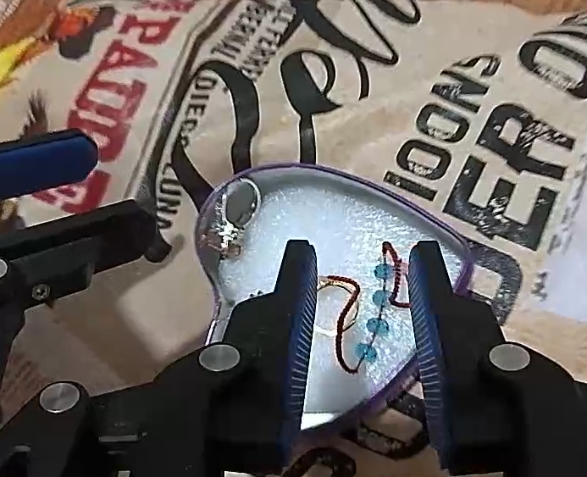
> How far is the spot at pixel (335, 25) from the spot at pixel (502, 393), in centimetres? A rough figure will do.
Somewhere around 25 centimetres.
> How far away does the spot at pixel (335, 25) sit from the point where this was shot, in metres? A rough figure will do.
Roughly 0.28 metres from the viewpoint.
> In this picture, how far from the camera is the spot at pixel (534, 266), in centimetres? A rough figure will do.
19 centimetres.
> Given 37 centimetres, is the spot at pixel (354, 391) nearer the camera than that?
yes
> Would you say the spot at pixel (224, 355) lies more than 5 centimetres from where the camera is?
yes
